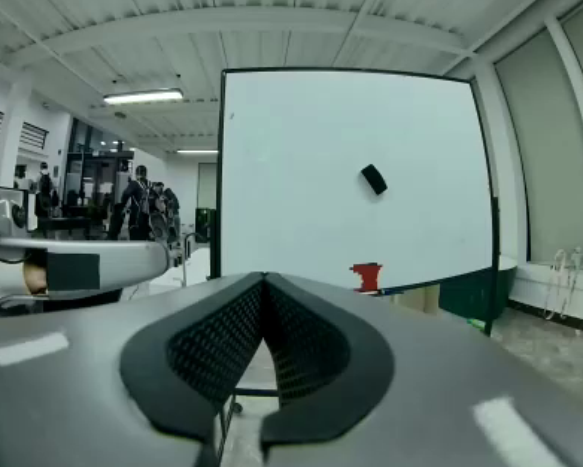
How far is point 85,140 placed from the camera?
2810 millimetres

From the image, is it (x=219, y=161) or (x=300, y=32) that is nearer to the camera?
(x=219, y=161)

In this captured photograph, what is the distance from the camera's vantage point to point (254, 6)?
1200 mm

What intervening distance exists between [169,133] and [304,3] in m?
2.707

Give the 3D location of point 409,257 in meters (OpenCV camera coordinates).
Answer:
(0.420, 0.099, 0.789)

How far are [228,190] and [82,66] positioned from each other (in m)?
3.004

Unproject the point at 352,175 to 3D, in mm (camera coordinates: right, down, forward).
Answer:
(211, -190, 738)

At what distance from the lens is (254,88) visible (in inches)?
26.53

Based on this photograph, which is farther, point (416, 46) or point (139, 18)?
point (416, 46)

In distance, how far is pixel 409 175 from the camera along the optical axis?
74.9cm

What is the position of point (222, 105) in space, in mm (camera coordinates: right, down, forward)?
(-241, -444, 678)

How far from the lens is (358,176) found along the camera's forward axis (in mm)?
739

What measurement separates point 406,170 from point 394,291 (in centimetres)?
42.8

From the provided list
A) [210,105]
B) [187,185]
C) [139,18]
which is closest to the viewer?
[139,18]

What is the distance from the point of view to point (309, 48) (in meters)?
1.756

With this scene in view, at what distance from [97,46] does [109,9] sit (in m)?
0.601

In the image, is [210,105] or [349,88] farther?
[210,105]

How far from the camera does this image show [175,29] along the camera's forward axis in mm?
1184

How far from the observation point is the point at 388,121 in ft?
2.356

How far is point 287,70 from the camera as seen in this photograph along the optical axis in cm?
67.1

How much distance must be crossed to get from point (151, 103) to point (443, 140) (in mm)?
3652

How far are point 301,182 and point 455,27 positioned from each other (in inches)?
91.91

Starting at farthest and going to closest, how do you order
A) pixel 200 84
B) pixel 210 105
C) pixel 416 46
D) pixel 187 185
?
pixel 187 185, pixel 210 105, pixel 200 84, pixel 416 46
